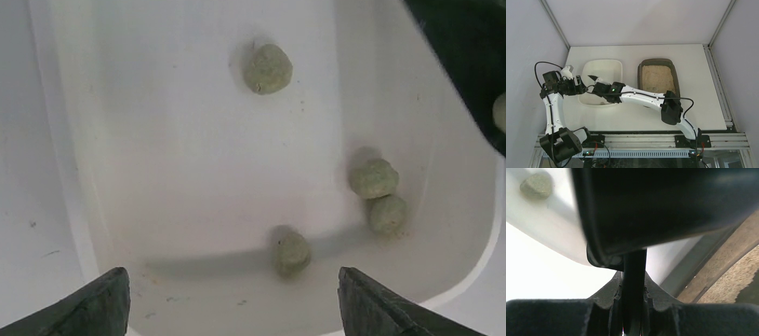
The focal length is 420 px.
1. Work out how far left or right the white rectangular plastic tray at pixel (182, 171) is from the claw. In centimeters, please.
3.6 cm left
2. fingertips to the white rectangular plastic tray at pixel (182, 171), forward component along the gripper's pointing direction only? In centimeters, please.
13.6 cm
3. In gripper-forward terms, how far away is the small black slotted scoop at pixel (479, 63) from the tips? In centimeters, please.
6.8 cm
